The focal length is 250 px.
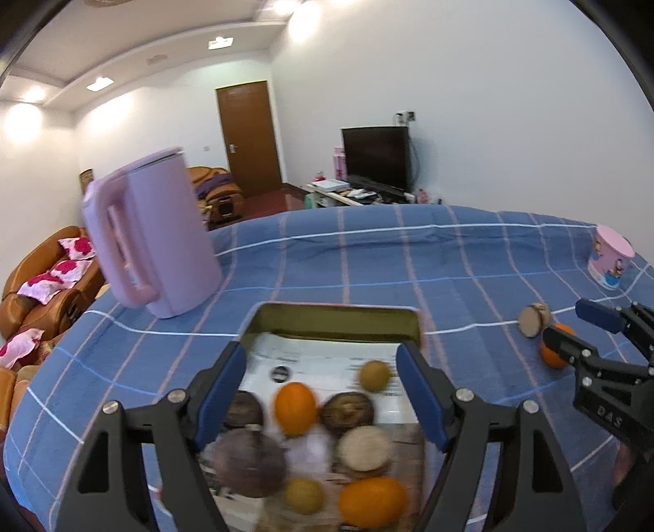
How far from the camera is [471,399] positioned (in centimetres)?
6.5

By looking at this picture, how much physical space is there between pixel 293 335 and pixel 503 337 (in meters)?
0.225

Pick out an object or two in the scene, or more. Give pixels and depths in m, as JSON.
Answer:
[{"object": "open tin", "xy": [335, 317], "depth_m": 0.224}, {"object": "small tan fruit", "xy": [374, 375], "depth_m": 0.177}, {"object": "orange", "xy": [295, 407], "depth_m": 0.156}, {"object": "lilac kettle", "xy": [151, 237], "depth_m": 0.249}]

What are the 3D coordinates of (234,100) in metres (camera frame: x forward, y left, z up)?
(3.126, 1.399, 2.909)

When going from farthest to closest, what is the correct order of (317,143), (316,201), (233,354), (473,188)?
(317,143)
(316,201)
(473,188)
(233,354)

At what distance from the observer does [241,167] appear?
3.733 meters

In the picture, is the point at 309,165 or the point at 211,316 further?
the point at 309,165

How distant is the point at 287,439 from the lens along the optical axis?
6.26 inches

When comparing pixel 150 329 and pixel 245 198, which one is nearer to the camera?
pixel 150 329

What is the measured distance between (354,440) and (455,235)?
1.043 ft

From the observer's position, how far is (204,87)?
2784 millimetres

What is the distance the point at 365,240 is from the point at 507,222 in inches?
9.79

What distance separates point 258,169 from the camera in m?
3.874

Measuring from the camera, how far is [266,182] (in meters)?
4.055

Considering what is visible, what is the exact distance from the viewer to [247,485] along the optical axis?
0.102 meters

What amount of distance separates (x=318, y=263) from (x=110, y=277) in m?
0.273

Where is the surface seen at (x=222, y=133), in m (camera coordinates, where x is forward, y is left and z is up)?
(3.322, 1.568, 2.361)

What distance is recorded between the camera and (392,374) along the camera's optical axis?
197mm
